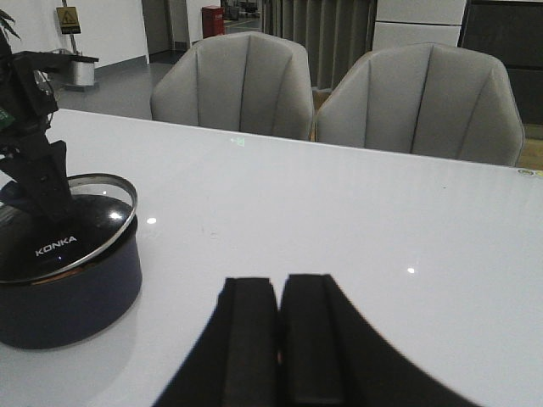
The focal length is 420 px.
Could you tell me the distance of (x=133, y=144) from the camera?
88.9 centimetres

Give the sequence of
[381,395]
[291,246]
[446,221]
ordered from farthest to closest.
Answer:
[446,221] > [291,246] > [381,395]

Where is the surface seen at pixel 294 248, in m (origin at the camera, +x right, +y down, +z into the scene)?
(0.034, 0.073, 0.558)

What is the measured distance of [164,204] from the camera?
66.2cm

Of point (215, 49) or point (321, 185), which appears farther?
point (215, 49)

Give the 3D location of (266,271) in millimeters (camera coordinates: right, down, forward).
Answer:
(-3, 96, 514)

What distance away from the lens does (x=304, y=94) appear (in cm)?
108.3

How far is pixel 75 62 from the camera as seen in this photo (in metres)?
0.38

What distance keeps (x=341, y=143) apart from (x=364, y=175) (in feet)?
1.13

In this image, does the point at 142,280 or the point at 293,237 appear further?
the point at 293,237

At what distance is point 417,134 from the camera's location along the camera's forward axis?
108.1 centimetres

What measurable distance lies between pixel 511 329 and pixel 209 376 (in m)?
0.46

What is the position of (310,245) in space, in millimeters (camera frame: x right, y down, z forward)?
(55, 70, 564)

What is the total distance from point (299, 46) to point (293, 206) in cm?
67.2

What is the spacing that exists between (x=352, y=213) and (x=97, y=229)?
36.9cm

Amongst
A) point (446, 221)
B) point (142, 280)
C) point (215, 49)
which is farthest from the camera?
point (215, 49)

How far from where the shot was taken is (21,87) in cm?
34.6

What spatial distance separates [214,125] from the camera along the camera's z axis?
1251mm

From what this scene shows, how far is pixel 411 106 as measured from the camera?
3.524ft

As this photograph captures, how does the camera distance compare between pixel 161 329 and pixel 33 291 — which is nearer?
pixel 33 291

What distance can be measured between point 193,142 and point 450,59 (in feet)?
2.15

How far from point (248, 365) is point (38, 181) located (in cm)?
38.2

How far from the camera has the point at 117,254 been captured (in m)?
0.41
